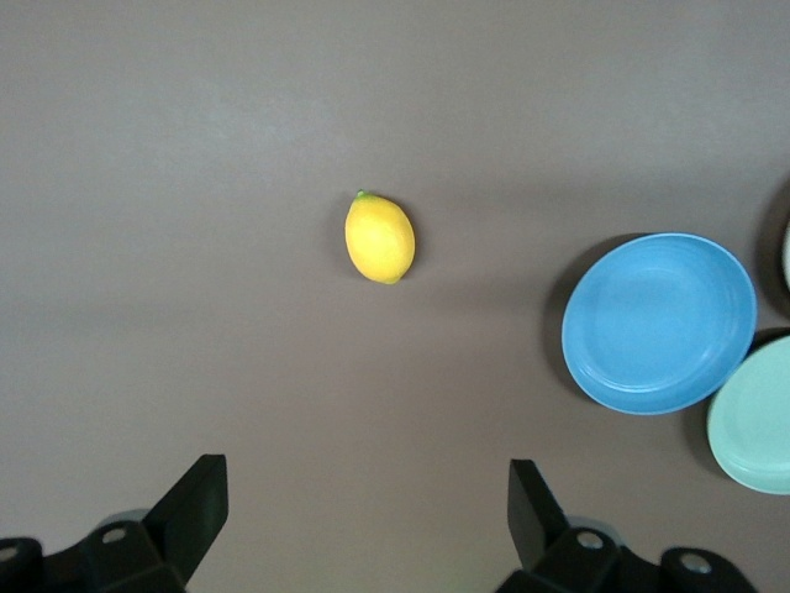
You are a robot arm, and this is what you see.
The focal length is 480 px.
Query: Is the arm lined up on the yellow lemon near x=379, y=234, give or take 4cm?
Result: No
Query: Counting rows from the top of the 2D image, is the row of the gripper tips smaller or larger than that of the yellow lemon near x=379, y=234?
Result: Larger
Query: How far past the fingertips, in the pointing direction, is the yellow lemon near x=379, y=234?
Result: ~27.9cm
